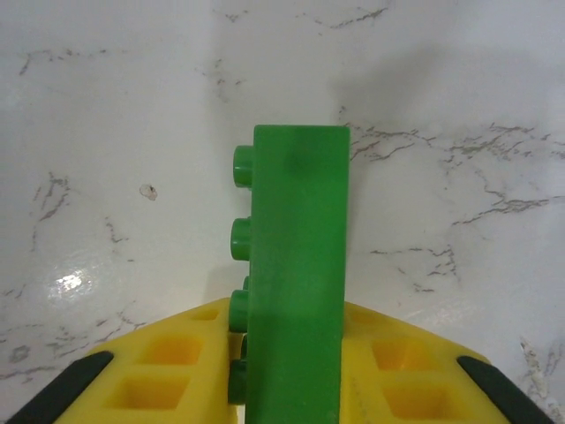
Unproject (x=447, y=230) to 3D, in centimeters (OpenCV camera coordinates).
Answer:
(5.2, 0.6, 10.8)

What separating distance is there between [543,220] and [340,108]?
7.6cm

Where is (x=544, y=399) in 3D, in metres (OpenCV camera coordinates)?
(0.086, 0.062, 0.113)

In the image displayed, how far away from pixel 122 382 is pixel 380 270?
0.249ft

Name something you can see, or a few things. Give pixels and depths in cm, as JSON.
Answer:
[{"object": "long green lego", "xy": [296, 265], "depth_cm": 6.8}]

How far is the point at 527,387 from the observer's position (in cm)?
11.2

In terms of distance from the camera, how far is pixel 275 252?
0.223 feet

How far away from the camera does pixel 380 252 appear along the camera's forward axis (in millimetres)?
106

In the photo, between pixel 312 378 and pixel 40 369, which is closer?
pixel 312 378

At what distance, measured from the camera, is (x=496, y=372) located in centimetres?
6.0

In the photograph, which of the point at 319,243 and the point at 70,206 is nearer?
the point at 319,243

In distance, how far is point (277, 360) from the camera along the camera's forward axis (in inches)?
2.72

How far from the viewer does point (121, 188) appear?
98 mm

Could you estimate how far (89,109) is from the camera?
96 mm

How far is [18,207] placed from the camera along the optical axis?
9.5 centimetres

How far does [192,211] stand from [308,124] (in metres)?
0.043

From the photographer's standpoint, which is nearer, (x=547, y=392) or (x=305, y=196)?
(x=305, y=196)

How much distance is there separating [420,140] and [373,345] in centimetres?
6.6
